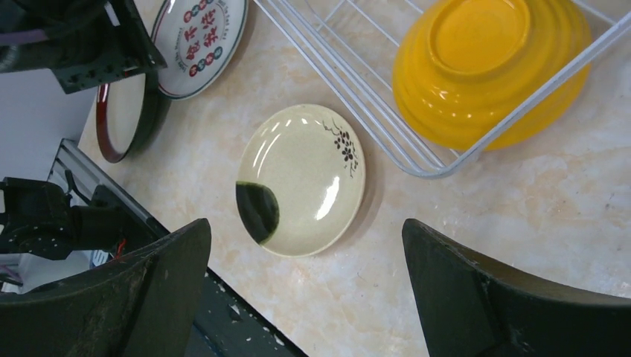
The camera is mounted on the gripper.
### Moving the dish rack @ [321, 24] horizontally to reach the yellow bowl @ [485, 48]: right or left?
right

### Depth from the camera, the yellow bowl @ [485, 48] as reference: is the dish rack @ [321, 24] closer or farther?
farther

